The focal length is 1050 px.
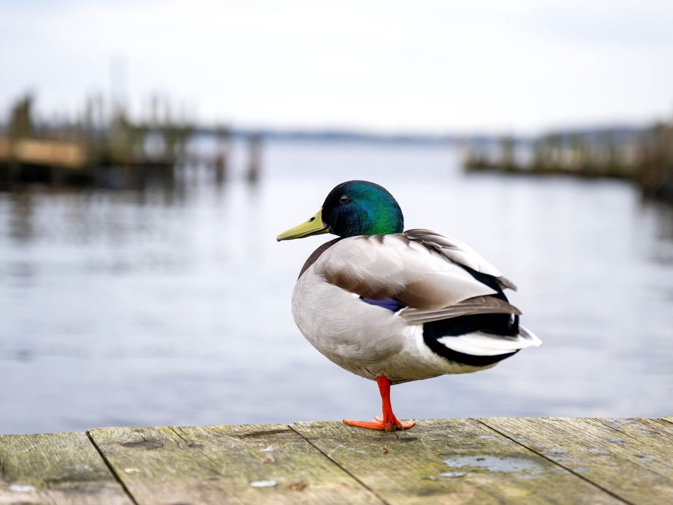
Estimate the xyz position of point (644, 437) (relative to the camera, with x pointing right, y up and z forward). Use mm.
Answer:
(839, -505, 2859)

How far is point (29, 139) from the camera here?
42634 millimetres

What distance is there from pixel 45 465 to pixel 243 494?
511 millimetres

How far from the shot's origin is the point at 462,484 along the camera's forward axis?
7.84 feet

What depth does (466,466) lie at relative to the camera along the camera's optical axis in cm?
255

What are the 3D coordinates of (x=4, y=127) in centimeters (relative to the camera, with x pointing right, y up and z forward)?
(-1520, 570, 4800)

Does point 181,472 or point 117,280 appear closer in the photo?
point 181,472

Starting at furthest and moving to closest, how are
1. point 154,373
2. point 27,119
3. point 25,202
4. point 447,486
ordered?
point 27,119 → point 25,202 → point 154,373 → point 447,486

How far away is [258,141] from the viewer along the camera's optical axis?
53.1 meters

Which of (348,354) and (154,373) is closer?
(348,354)

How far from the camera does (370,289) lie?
2.74 meters

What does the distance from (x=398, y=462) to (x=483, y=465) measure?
0.21 m

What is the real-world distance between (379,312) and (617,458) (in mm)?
699

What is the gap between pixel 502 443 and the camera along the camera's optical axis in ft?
9.13

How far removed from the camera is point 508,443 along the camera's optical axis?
110 inches

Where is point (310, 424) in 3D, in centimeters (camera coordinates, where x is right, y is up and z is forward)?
(-7, -48, 295)

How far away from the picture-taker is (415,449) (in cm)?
273

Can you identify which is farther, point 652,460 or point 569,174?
point 569,174

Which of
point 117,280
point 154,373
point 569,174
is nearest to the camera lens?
point 154,373

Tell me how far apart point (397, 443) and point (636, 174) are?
52.1 meters

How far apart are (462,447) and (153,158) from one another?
4652 cm

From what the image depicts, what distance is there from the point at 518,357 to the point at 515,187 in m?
44.8

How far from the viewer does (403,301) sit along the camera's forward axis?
267 cm
